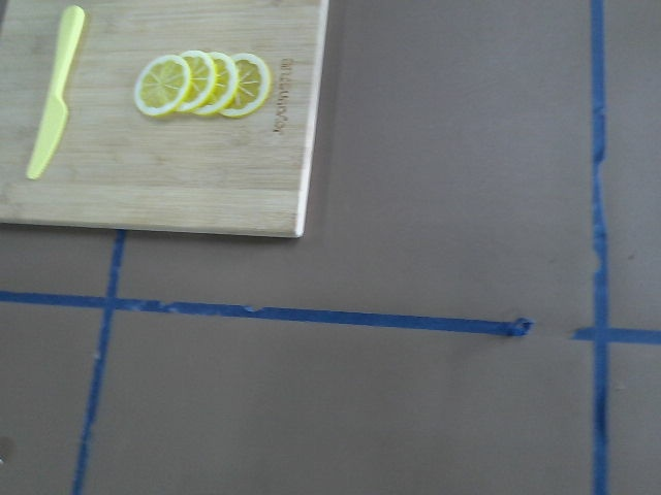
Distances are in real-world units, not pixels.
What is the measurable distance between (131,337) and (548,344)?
33.7 cm

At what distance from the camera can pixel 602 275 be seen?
356 mm

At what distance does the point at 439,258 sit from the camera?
0.379m

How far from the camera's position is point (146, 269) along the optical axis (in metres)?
0.419

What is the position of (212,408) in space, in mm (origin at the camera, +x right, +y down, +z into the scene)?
(-97, 132, 387)

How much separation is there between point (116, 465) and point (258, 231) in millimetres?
225

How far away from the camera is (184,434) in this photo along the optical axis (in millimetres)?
387

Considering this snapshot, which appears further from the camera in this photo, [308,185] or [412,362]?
[308,185]

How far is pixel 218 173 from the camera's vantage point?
408mm

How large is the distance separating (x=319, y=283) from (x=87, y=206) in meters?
0.220

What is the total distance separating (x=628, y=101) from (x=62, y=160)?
0.487m

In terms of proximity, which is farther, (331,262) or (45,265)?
(45,265)

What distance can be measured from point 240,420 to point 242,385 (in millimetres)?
27

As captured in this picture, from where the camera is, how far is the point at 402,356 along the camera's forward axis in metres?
0.370

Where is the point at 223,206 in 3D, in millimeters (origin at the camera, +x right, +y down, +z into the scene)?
(-91, -33, 401)

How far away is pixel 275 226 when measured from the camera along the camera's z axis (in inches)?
15.35

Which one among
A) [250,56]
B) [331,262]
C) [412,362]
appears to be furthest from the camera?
[250,56]

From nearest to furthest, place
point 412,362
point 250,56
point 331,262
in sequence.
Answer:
point 412,362
point 331,262
point 250,56

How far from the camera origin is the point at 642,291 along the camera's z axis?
1.148 feet

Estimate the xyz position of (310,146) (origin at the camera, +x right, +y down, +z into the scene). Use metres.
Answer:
(-0.018, -0.084, 0.403)

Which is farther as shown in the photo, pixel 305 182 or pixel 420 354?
pixel 305 182

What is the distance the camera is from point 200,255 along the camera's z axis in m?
0.414

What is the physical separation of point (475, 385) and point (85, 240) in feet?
1.175
